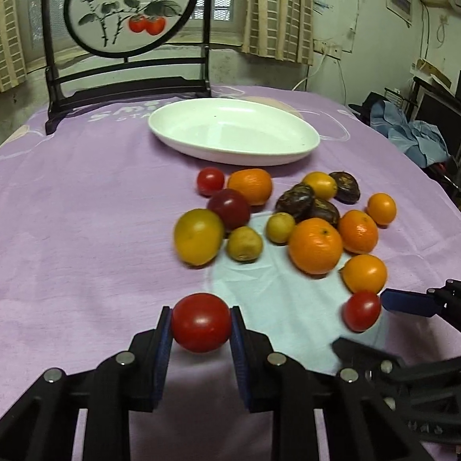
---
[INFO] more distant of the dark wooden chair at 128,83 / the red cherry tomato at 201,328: the dark wooden chair
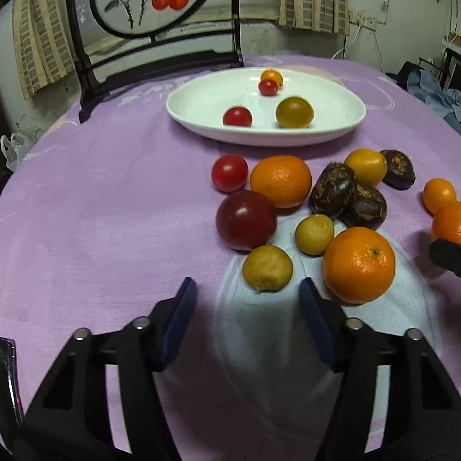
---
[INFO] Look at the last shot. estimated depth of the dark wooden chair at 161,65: 34.5 centimeters
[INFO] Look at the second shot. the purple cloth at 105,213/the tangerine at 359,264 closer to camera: the tangerine
